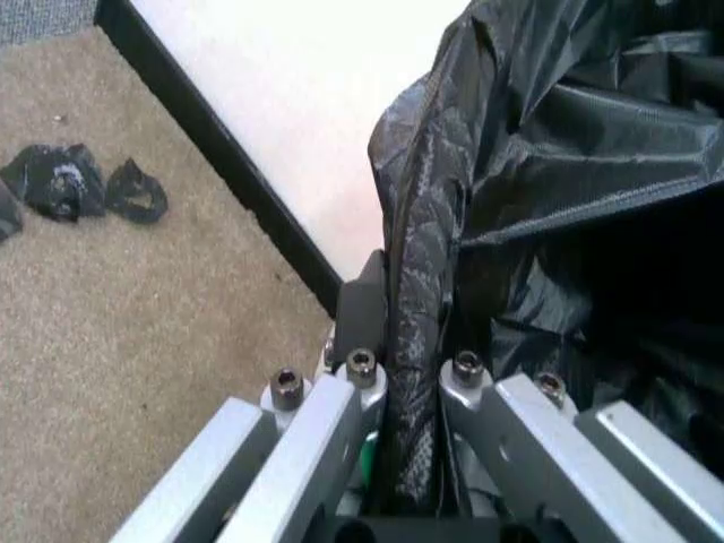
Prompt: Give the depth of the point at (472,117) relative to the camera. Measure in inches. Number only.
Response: 4.1

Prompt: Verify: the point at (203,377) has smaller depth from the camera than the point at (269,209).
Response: Yes.

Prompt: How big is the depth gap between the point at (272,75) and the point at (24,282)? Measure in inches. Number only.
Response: 4.7

